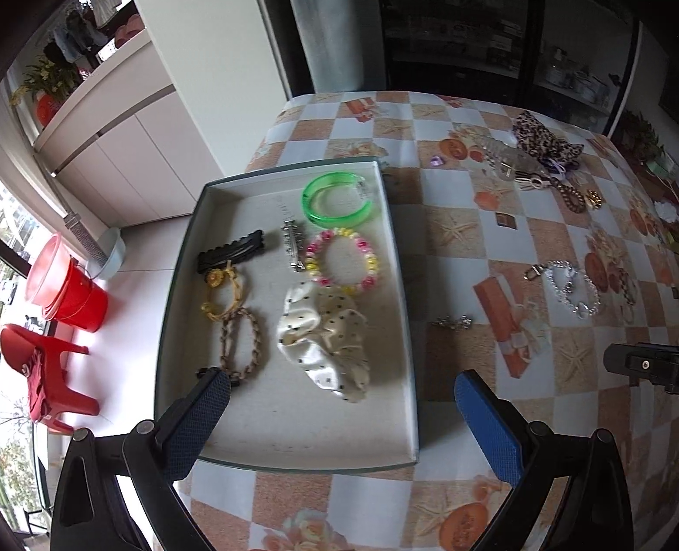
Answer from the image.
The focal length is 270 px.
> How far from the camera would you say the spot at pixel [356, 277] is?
Its depth is about 9.2 in.
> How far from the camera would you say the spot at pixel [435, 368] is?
Its depth is about 7.6 in.
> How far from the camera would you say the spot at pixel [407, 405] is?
Its depth is about 6.8 in.
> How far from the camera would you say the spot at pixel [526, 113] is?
Its depth is about 11.2 in.
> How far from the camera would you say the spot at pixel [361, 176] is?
Its depth is about 11.3 in.
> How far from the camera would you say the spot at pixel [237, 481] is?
Its depth is about 6.4 in.
